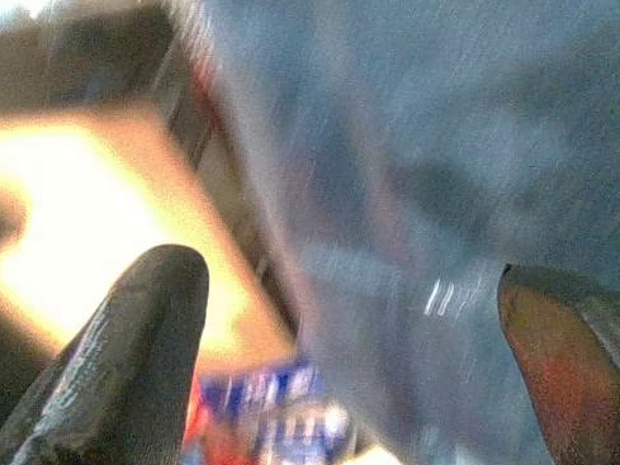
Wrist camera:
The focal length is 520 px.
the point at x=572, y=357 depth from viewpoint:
7.5 centimeters
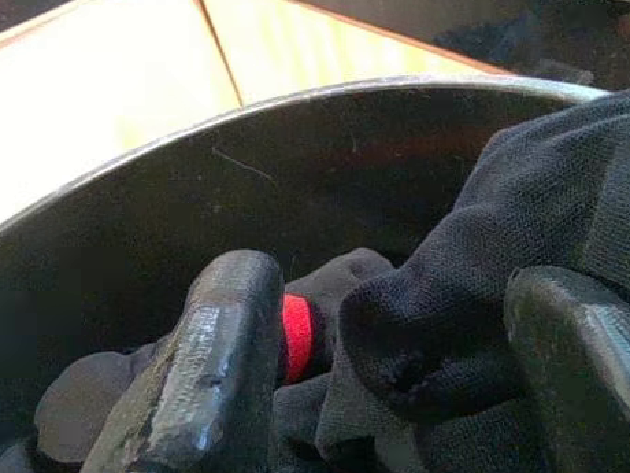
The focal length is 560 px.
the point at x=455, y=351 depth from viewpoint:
11.6 centimeters
